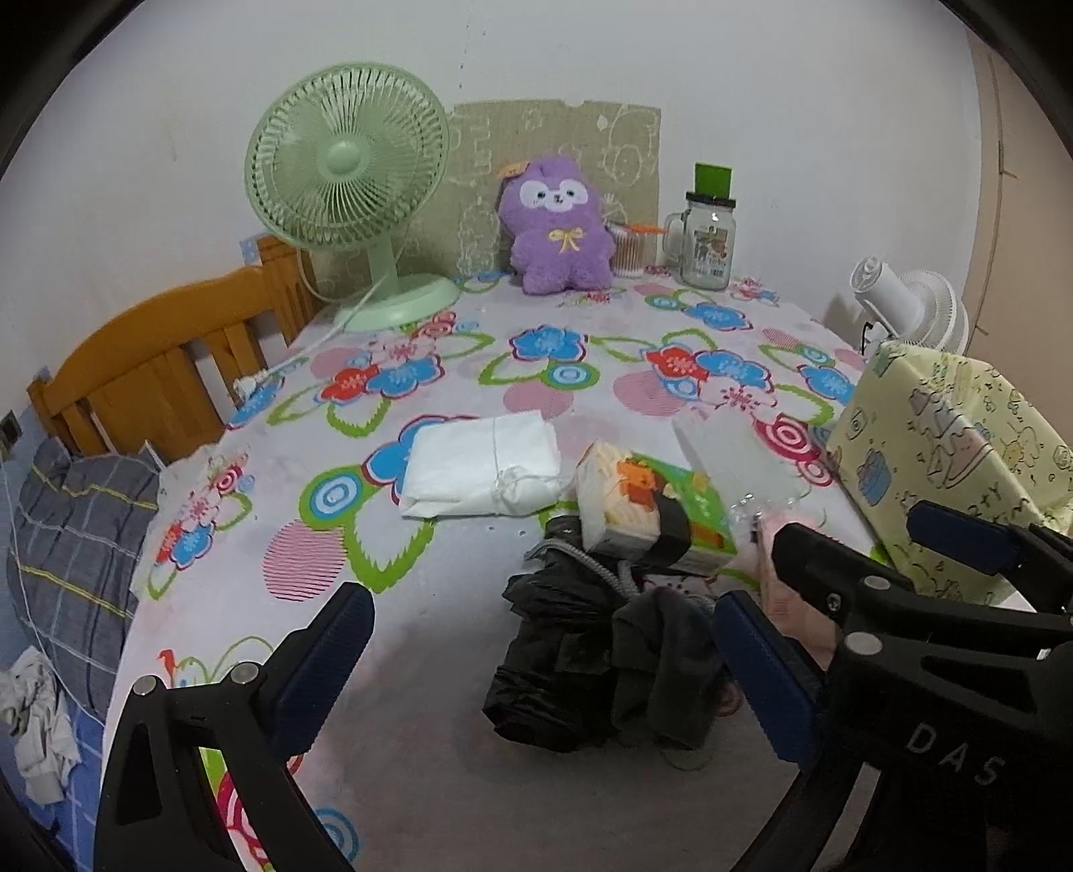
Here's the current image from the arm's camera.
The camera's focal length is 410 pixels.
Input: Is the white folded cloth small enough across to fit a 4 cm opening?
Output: no
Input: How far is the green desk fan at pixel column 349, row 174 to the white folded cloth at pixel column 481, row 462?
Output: 32.5 cm
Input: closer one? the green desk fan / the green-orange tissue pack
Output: the green-orange tissue pack
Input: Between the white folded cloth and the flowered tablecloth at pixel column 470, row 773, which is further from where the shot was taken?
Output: the white folded cloth
